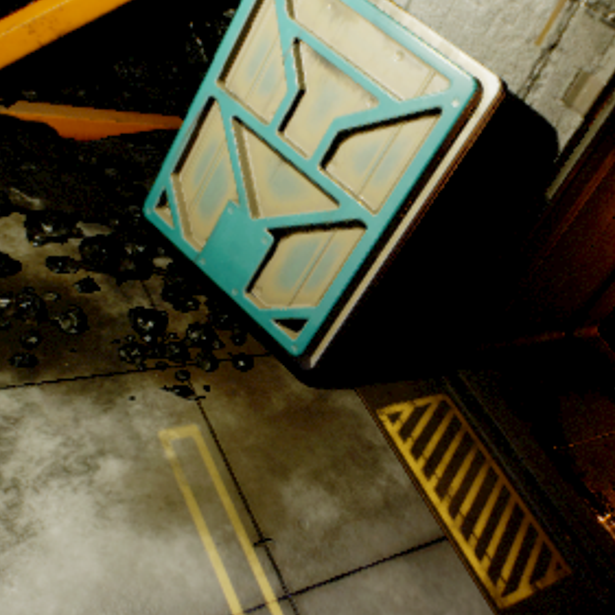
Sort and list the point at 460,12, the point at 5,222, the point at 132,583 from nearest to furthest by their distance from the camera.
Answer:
the point at 132,583
the point at 460,12
the point at 5,222

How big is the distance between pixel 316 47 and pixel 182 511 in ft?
8.40

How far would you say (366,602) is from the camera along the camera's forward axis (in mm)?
3432

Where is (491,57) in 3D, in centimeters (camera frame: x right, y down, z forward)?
(102, -136, 386)

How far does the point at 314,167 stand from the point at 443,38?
96cm

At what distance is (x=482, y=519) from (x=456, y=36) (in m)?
2.76

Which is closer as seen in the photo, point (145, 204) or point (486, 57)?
point (486, 57)

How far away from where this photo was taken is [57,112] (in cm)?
521

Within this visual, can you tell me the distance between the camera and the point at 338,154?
400 centimetres

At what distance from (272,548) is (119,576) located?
2.46 ft

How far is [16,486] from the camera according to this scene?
3.30m

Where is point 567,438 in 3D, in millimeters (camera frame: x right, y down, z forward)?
(1849, 933, 4777)

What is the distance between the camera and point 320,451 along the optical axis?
160 inches

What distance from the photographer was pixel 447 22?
3871 mm

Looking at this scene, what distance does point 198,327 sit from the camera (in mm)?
4426

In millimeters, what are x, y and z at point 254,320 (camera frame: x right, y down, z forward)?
(-308, 91, 4346)

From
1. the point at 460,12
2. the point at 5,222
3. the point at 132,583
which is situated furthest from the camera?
the point at 5,222

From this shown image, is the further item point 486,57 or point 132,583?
point 486,57

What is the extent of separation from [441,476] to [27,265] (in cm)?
280

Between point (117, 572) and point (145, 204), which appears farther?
point (145, 204)

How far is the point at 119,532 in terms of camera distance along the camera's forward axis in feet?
10.8

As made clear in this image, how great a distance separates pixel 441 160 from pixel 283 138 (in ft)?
3.11

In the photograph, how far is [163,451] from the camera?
3.70 meters
